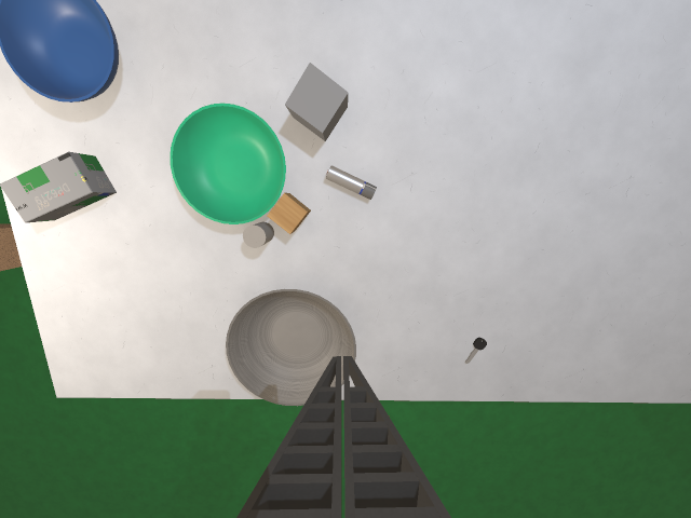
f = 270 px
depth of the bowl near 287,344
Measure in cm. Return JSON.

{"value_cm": 41.0}

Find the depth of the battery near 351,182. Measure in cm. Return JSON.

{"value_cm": 34.3}

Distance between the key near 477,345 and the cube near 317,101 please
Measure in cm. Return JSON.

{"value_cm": 40.0}

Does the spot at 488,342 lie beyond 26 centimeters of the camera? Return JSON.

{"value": true}

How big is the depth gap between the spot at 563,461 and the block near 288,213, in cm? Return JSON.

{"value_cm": 127.1}

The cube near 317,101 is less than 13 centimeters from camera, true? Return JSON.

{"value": false}

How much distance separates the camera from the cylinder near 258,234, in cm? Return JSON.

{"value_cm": 33.4}

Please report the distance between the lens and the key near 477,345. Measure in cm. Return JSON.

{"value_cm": 41.3}

